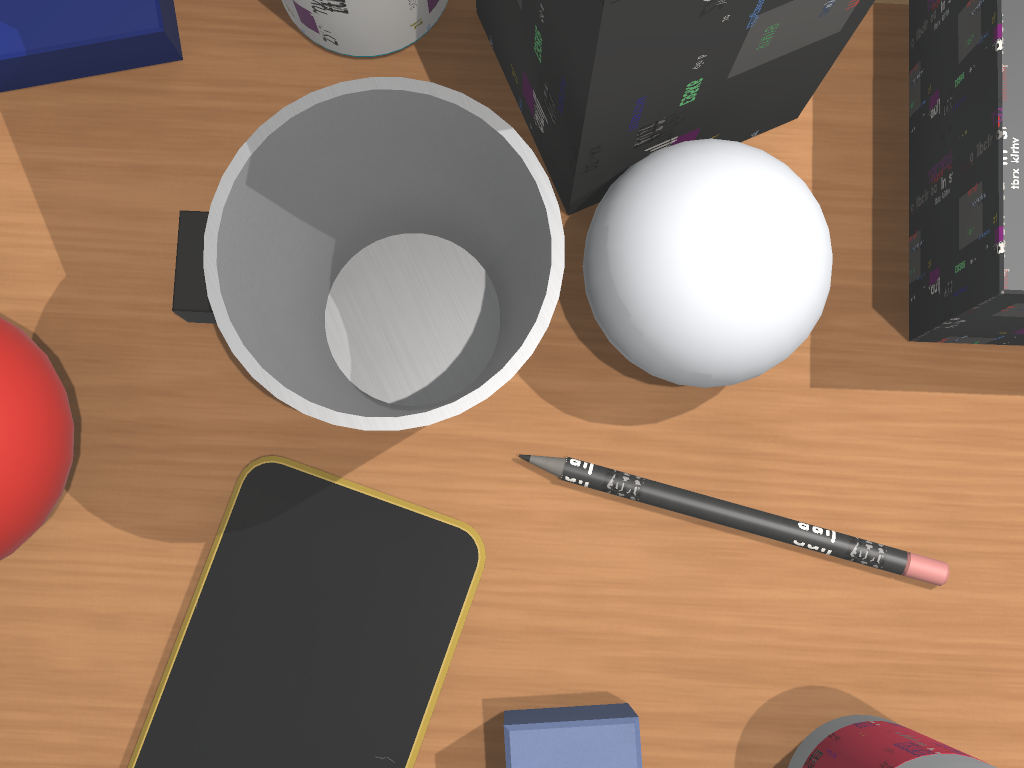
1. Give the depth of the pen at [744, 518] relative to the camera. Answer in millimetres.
Approximately 379 mm.
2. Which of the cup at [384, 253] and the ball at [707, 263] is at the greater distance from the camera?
The cup.
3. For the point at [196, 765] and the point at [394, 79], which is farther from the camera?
The point at [196, 765].
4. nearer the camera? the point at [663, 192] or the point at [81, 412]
The point at [663, 192].
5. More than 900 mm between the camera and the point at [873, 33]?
No.
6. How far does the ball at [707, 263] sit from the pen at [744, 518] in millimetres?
Approximately 87 mm.
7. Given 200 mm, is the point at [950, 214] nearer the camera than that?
No.
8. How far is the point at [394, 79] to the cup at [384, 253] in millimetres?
Approximately 91 mm.
